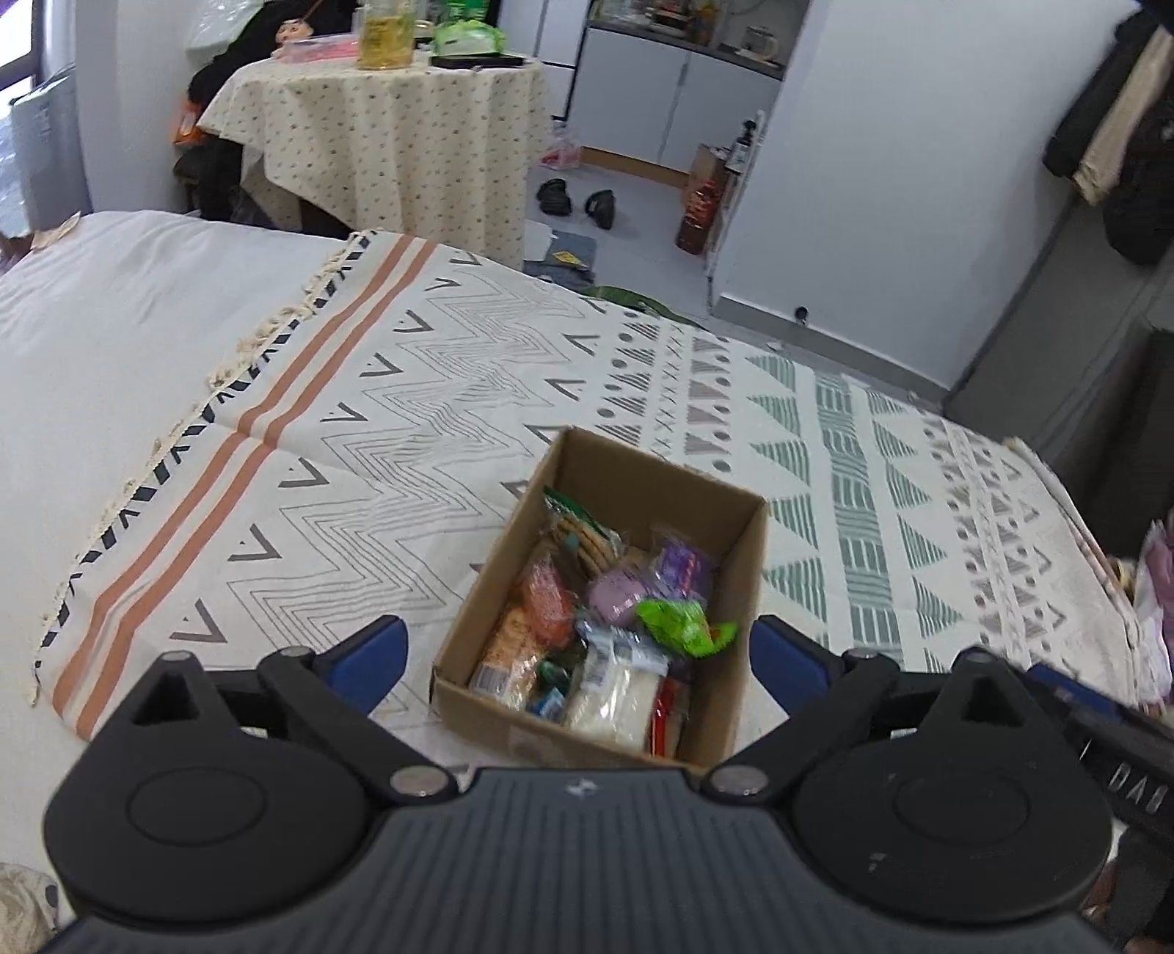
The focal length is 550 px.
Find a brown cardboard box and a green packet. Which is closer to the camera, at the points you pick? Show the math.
Brown cardboard box: pixel (742, 588), depth: about 33.7 cm
Green packet: pixel (683, 621), depth: about 29.8 cm
Comparison: 29.8 < 33.7
Answer: green packet
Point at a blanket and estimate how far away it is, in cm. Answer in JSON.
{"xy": [353, 456], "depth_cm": 45.1}
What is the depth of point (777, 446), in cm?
56.8
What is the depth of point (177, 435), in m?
0.411
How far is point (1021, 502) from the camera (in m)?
0.590
